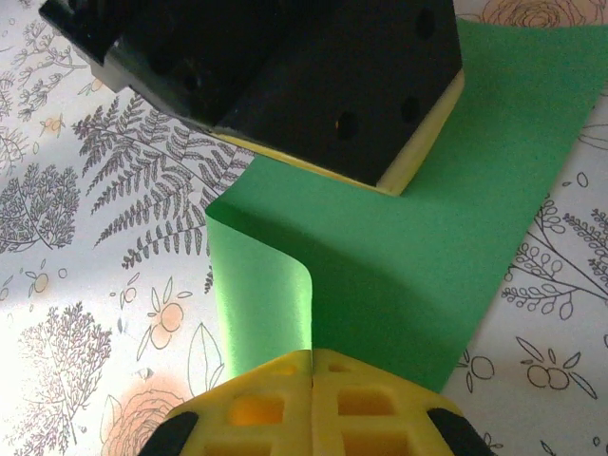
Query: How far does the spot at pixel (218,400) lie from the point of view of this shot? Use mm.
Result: 67 mm
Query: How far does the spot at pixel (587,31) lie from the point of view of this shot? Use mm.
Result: 116 mm
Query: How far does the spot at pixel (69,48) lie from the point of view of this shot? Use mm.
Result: 236 mm
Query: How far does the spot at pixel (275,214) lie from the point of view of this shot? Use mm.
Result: 137 mm
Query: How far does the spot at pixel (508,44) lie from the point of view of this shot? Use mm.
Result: 124 mm
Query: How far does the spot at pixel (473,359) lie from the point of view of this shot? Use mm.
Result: 98 mm
